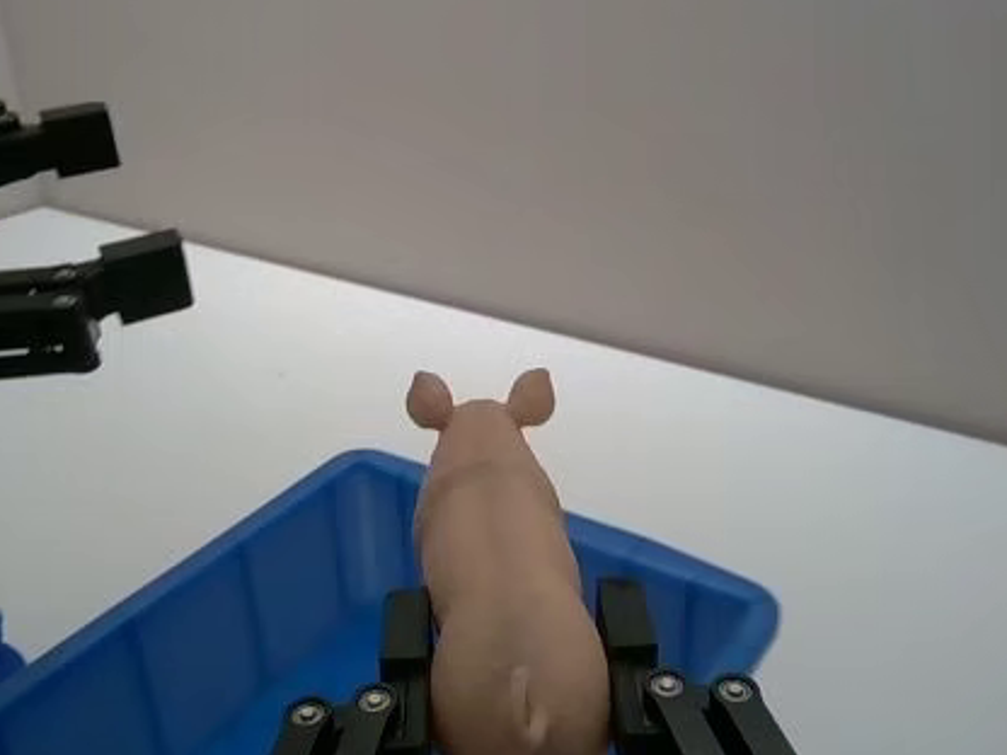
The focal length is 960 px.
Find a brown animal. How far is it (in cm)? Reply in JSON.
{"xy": [521, 676], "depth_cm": 14.2}
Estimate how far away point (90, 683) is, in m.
0.29
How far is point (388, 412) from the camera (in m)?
0.56
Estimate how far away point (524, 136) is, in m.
0.61
